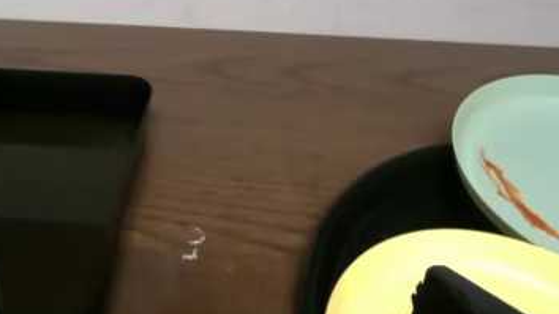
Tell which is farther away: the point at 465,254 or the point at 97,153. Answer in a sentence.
Between the point at 465,254 and the point at 97,153, the object deeper in the scene is the point at 97,153.

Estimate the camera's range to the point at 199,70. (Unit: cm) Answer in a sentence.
Relative to the camera, the point at 199,70 sits at a depth of 51.1 cm.

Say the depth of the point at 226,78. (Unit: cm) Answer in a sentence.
The distance between the lens and the point at 226,78 is 50.3 cm.

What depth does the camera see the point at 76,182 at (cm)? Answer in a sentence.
The depth of the point at 76,182 is 35.4 cm.

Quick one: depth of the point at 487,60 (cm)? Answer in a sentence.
From the lens, the point at 487,60 is about 58.8 cm away.

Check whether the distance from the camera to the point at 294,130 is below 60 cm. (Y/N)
Y

